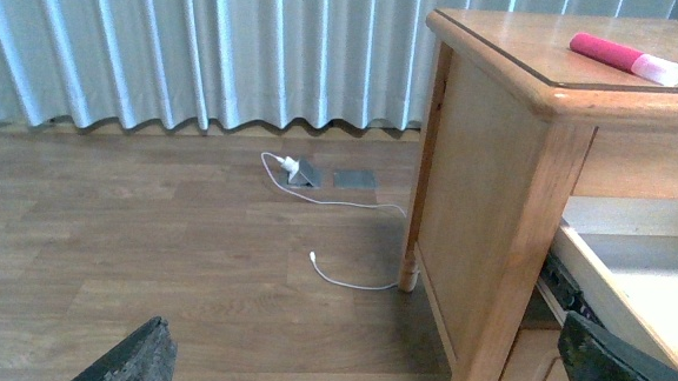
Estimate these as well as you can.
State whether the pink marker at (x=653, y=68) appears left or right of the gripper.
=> Right.
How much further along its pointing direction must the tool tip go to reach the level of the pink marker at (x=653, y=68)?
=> Roughly 28.8 cm.
